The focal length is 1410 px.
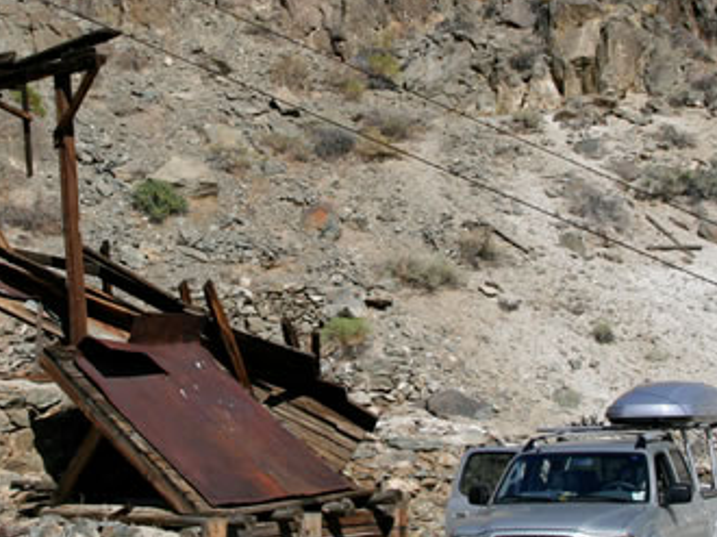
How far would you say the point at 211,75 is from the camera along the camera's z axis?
99.1 feet

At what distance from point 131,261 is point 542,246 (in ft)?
26.3

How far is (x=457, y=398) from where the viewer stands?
2240 centimetres

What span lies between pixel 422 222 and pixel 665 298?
4824mm

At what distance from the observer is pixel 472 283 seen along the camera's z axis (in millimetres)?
25742

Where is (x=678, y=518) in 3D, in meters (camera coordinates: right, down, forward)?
(2.85, 2.22, 12.60)

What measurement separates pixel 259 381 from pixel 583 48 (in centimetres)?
1903

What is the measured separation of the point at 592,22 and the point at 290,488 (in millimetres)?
22989

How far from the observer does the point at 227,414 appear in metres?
14.6

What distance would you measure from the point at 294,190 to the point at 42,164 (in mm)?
4758

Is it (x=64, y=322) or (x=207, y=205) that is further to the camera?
(x=207, y=205)

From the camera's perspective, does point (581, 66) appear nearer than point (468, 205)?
No

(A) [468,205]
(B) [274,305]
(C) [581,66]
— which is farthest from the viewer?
(C) [581,66]

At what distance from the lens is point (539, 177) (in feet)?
97.4

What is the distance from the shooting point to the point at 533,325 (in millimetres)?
25020

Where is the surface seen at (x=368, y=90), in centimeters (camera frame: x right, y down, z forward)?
(22, -404, 3178)

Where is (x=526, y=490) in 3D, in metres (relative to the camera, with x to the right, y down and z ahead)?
(1.53, 2.01, 12.89)

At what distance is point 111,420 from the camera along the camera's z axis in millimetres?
13202

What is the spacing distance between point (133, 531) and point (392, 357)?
10816mm

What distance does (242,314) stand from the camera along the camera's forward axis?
23552 mm

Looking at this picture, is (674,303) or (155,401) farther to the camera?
(674,303)

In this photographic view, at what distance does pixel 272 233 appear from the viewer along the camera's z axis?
25.9 m

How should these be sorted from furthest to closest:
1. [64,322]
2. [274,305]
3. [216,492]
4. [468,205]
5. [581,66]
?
[581,66] → [468,205] → [274,305] → [64,322] → [216,492]
